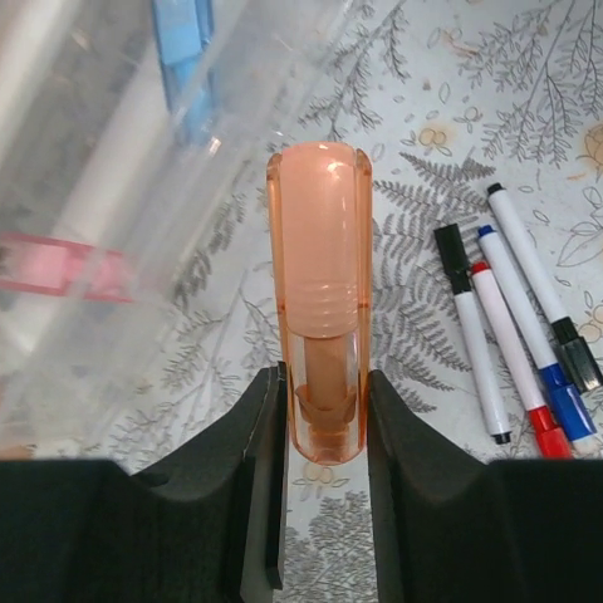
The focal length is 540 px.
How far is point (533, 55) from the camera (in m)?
0.266
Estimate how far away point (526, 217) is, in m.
0.259
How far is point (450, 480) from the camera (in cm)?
7.2
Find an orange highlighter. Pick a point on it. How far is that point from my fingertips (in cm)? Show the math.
Where the fingertips would meet: pixel (327, 375), depth: about 14.9 cm
Orange highlighter: pixel (319, 172), depth: about 13.4 cm
Ahead = object depth - fingertip depth = 13.4 - 14.9 = -1.5 cm
Right of the fingertips: about -0.2 cm
Down from the fingertips: about -5.2 cm
Straight-line distance = sqrt(ahead^2 + right^2 + down^2) = sqrt((-1.5)^2 + (-0.2)^2 + (-5.2)^2) = 5.4 cm
